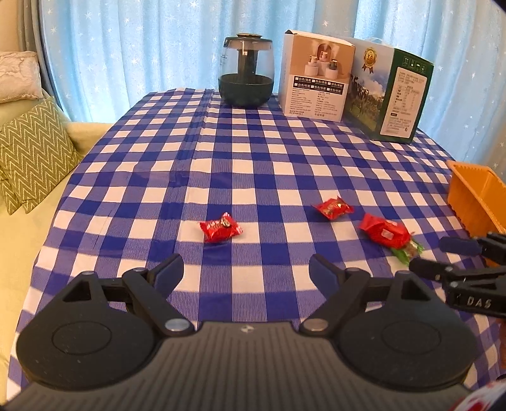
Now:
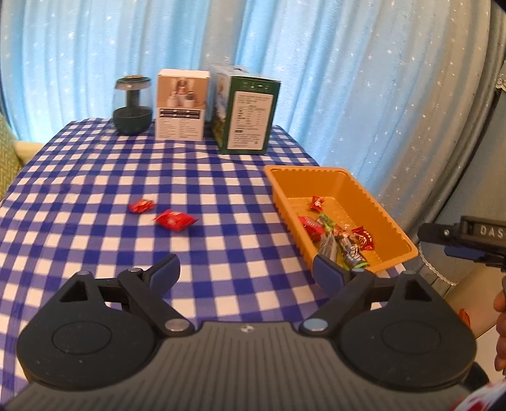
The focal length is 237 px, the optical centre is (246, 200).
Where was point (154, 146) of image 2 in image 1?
[288, 123]
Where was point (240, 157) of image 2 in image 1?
[392, 145]
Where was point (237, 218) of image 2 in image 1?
[432, 225]
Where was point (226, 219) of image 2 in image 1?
[423, 225]
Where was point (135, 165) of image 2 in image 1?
[281, 147]
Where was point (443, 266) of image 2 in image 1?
out of view
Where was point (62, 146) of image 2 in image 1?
[150, 119]
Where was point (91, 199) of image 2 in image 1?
[236, 196]
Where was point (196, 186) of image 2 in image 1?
[375, 181]
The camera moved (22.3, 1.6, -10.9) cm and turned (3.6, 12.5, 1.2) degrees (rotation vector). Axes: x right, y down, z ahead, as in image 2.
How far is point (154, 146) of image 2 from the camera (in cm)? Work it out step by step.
Match in image 1: (288, 123)
Lens distortion: too large to triangulate
Depth ≈ 57.2 cm
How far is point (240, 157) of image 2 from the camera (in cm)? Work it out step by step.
Match in image 1: (392, 145)
Lens distortion: too large to triangulate
Depth ≈ 59.4 cm
